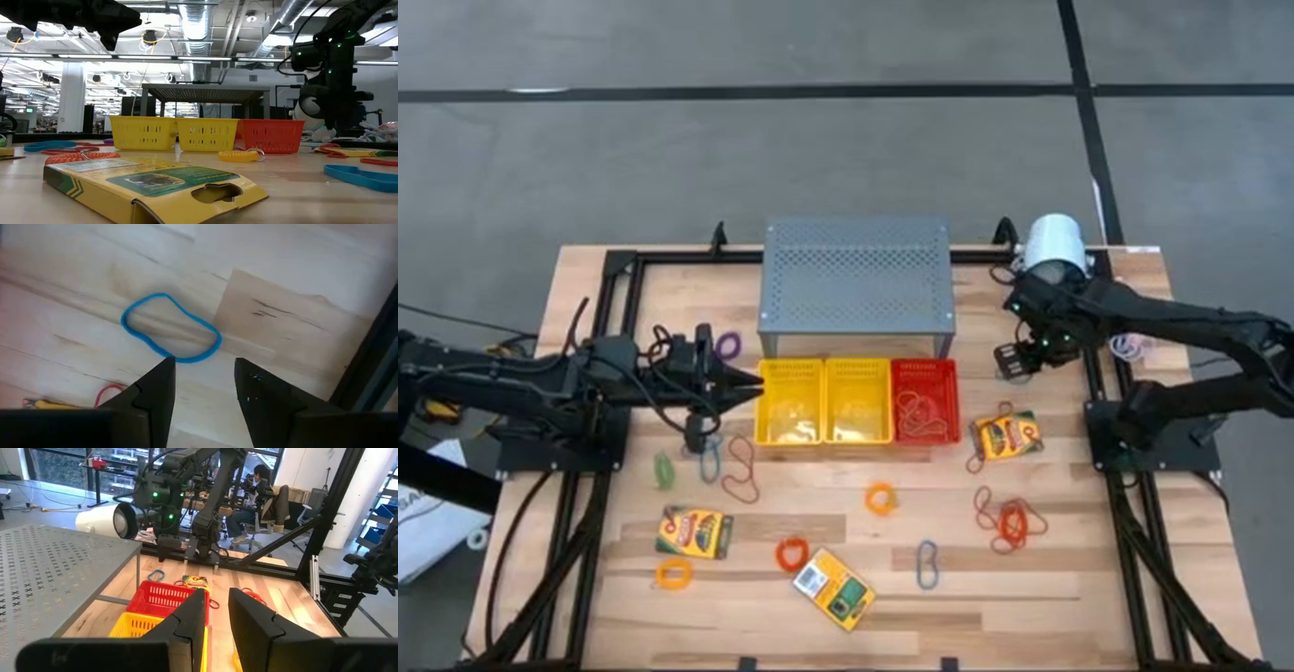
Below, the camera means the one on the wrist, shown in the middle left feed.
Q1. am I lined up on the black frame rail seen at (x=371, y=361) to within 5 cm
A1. No.

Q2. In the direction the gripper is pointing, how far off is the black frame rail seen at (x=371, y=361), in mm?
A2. Along where the gripper points, the separation between its tips and the black frame rail seen at (x=371, y=361) is 33 mm.

